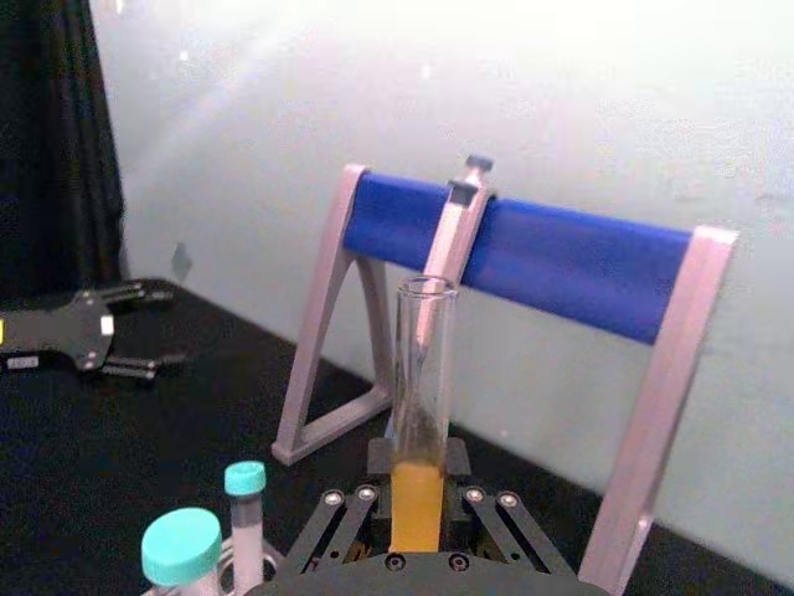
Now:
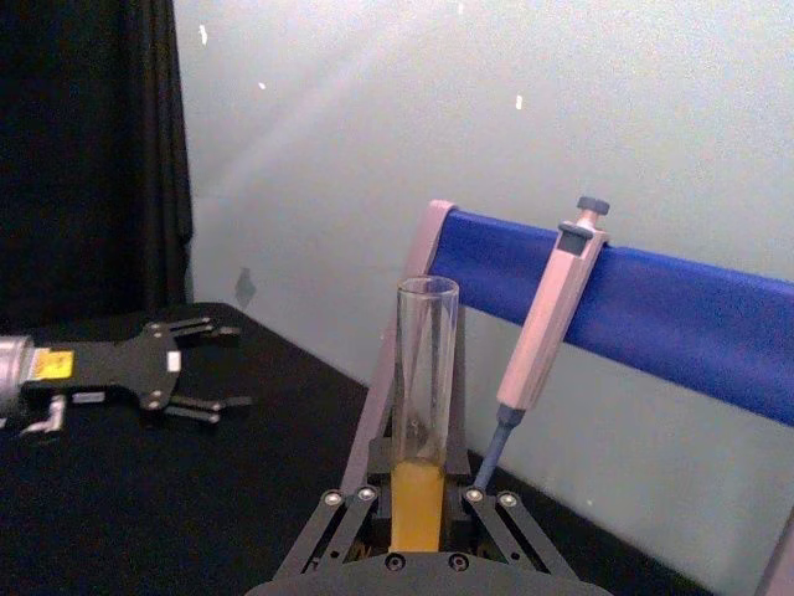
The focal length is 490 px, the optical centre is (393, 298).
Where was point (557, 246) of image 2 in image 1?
[449, 200]
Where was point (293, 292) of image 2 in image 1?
[229, 263]
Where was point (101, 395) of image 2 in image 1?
[35, 360]
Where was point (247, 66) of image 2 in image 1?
[167, 36]
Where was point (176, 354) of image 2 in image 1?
[109, 318]
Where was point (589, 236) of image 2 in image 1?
[476, 190]
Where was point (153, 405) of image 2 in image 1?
[88, 366]
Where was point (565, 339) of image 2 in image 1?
[461, 283]
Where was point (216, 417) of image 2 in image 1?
[152, 374]
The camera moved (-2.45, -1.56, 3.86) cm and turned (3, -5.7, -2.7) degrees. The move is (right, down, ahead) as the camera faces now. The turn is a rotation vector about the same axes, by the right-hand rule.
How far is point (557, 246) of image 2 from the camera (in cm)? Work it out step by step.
Match in image 1: (449, 200)
Lens distortion: small
Without the rotation = (449, 200) rotated by (-3, 5.7, 2.7) degrees = (502, 229)
Disparity in x = 502 - 557 = -55 px
Pixels from centre = 502 - 393 = 109 px
Depth = (focal length * move right - pixels from centre * move ahead) / disparity = (490 * (-2.45) - 109 * 3.86) / (-55) = (-1200.5 - 420.74) / (-55) = -1621.24 / (-55) = 29.5 cm
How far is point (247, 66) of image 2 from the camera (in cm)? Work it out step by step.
Match in image 1: (167, 36)
Lens distortion: small
Without the rotation = (167, 36) rotated by (-3, 5.7, 2.7) degrees = (240, 69)
Disparity in x = 240 - 247 = -7 px, too small to triangulate
Depth: about 74.9 cm
